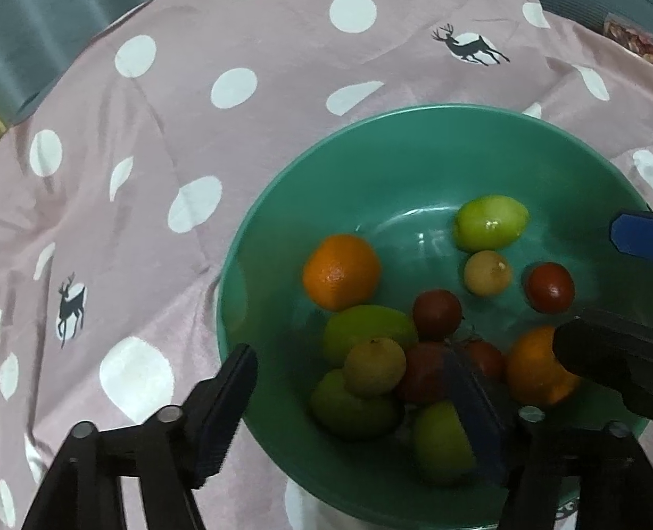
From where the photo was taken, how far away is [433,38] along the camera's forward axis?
0.355 m

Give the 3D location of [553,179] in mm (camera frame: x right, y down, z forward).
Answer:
(131, -50, 152)

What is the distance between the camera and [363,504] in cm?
8.5

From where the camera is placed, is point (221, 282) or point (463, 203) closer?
point (221, 282)

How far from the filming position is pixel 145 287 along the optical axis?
269mm

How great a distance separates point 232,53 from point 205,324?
39.1 cm

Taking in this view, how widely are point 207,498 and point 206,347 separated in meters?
0.103

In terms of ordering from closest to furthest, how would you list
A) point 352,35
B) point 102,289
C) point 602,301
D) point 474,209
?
point 602,301, point 474,209, point 102,289, point 352,35

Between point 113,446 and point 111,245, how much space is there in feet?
1.077

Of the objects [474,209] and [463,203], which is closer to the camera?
[474,209]

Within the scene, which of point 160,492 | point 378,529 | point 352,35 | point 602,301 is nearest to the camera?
point 160,492

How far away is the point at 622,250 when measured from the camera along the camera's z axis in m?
0.090

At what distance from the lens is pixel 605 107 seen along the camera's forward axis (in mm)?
250

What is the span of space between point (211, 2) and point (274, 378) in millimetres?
522

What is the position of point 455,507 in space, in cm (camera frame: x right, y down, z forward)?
(4.3, 8.6, 8.6)

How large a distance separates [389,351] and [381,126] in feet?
0.413

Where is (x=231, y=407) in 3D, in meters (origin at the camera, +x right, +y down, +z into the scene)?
(-0.029, 0.042, 0.087)

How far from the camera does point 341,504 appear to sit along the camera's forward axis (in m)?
0.083

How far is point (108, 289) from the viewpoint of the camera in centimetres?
28.5

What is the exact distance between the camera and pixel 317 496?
0.087m

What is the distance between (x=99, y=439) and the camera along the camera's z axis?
0.064m

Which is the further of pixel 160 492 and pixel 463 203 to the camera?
pixel 463 203

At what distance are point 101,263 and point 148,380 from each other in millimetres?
181
